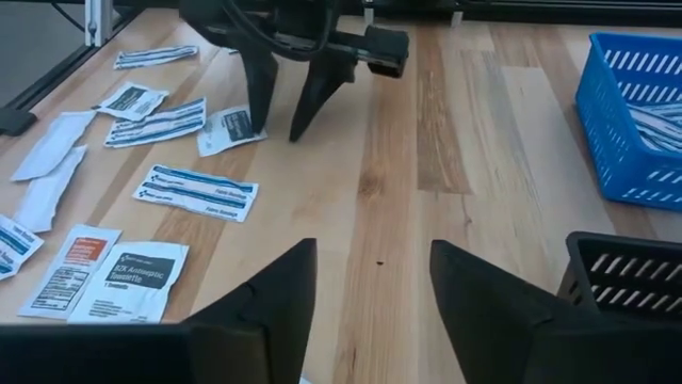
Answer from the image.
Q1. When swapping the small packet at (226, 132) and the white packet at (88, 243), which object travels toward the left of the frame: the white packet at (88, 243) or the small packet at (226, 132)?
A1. the small packet

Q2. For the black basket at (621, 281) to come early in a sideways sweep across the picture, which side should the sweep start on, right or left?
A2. right

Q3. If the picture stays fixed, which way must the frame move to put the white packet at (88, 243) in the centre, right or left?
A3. left

